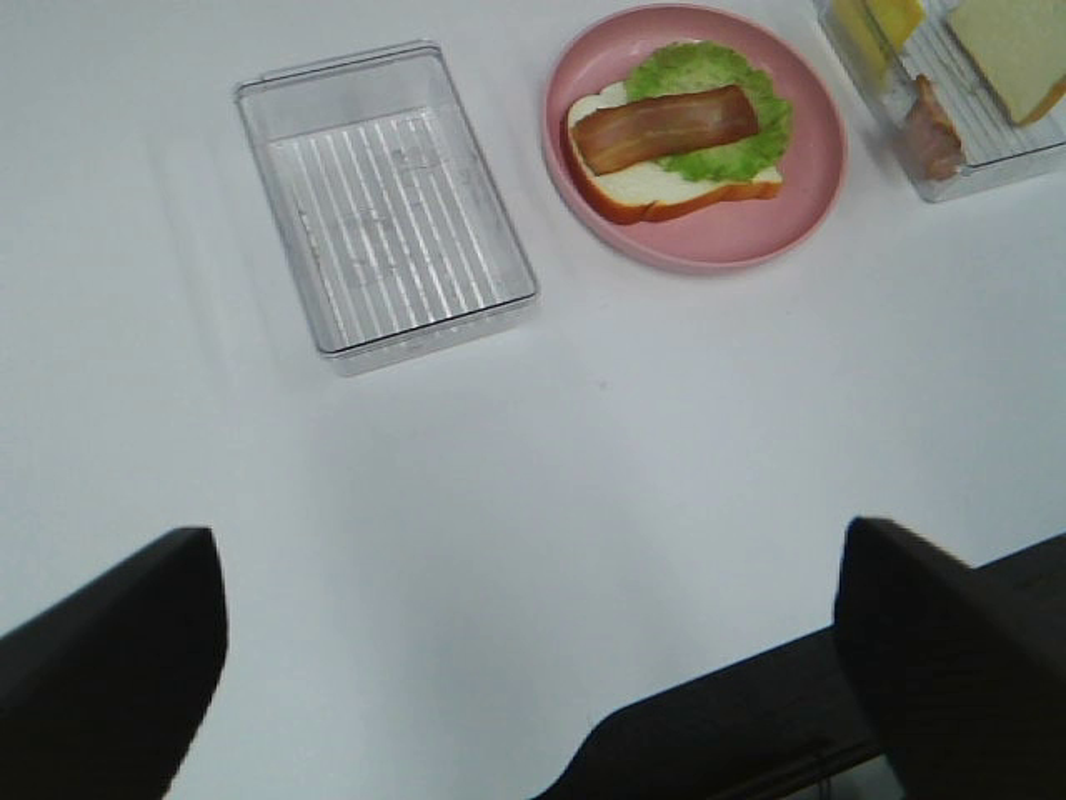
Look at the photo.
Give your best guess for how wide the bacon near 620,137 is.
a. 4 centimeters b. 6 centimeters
a. 4 centimeters
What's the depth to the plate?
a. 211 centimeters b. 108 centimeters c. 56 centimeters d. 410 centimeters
c. 56 centimeters
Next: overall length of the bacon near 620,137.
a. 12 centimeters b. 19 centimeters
a. 12 centimeters
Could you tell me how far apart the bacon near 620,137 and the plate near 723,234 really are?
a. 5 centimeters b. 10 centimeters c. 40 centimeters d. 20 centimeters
b. 10 centimeters
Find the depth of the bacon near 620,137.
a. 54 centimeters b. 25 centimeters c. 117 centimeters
a. 54 centimeters
